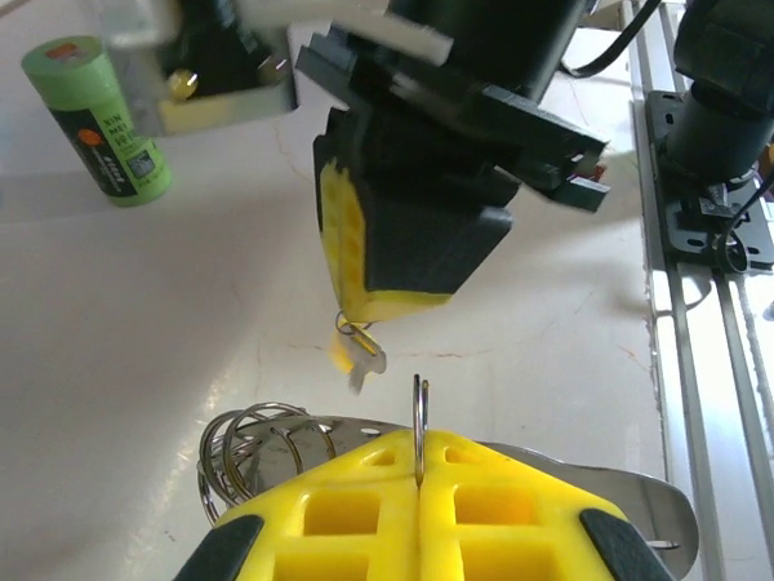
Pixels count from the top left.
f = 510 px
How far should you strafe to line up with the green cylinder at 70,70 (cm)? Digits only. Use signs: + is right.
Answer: -20.9
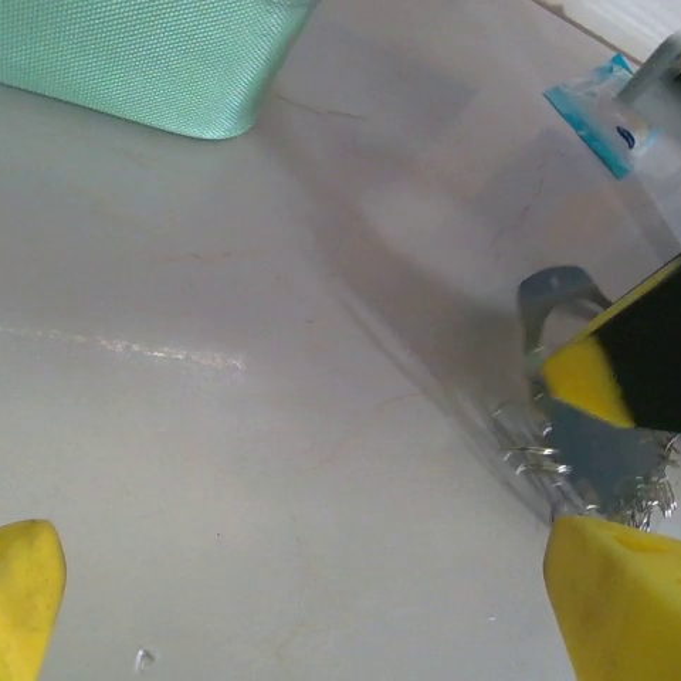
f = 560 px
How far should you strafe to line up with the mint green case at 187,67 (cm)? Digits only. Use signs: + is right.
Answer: -4.2
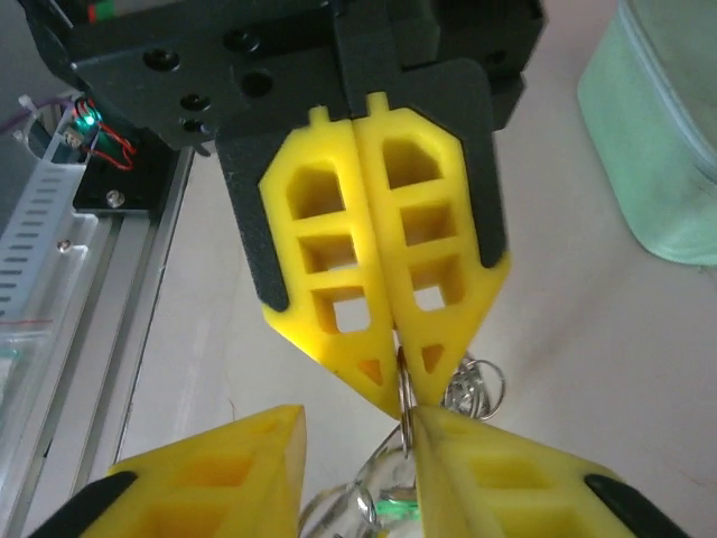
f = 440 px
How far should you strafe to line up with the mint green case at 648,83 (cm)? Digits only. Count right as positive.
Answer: +20.6
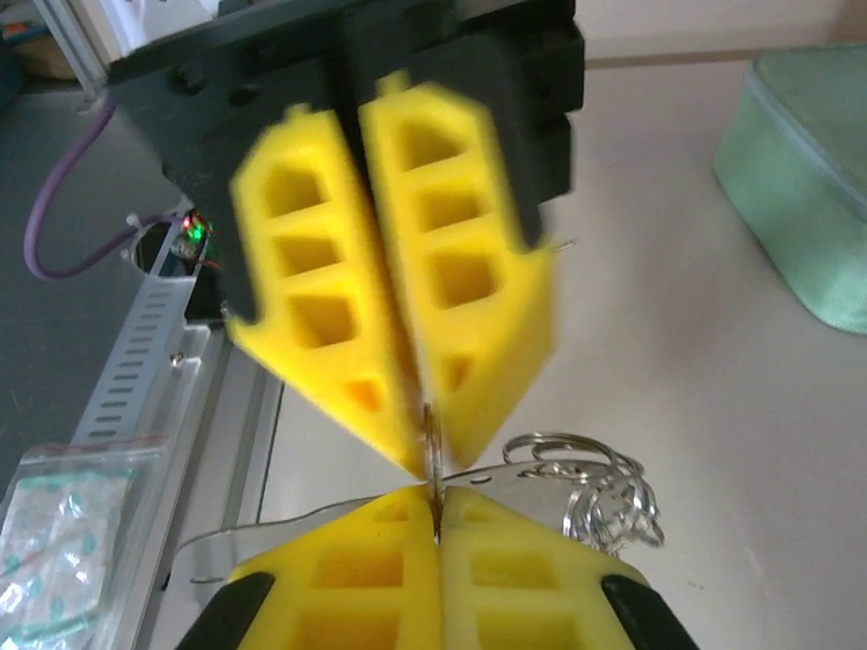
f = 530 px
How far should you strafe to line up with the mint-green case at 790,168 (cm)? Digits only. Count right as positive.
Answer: +24.2
